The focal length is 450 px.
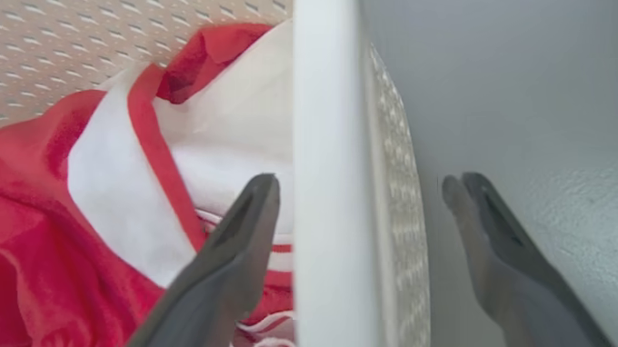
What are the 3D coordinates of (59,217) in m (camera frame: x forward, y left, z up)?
(0.218, 0.116, -0.020)

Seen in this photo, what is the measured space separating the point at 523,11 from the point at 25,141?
0.251 m

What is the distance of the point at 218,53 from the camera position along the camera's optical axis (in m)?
0.209

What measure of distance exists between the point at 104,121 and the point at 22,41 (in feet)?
0.215

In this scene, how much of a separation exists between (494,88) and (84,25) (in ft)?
0.653

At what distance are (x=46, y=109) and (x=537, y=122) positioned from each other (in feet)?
0.848

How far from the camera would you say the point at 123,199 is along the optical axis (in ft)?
0.647

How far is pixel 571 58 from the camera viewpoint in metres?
0.204

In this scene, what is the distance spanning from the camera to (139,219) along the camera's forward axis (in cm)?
19.7

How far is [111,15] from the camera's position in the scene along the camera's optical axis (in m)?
0.207

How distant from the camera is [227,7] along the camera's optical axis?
0.641 feet

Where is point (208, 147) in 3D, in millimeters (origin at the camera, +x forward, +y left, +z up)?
(200, 44, 12)

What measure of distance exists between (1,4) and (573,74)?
0.872 feet

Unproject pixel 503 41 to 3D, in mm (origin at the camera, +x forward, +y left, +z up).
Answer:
(210, -97, 66)

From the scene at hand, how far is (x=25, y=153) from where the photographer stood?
219 mm

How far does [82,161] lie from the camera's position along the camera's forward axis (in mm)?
201

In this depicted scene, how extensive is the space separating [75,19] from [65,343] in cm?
14.4

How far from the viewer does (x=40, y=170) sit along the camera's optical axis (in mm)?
213
